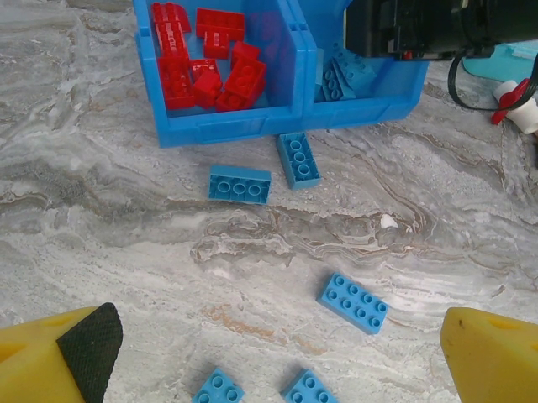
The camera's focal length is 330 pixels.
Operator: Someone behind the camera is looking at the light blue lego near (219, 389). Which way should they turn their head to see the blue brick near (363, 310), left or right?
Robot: right
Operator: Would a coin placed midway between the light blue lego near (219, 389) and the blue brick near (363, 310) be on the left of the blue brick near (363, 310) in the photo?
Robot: yes
